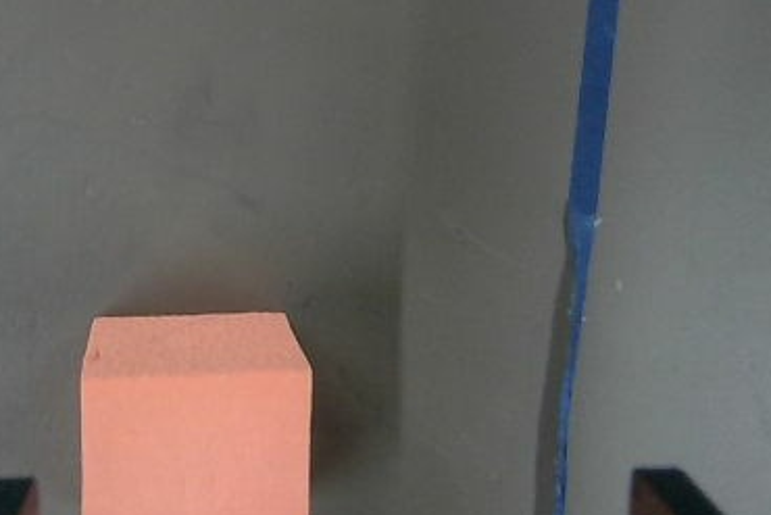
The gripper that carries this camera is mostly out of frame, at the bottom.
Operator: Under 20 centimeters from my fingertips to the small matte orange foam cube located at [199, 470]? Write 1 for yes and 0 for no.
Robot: 1
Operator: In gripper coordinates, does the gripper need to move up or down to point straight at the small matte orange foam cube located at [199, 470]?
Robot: down
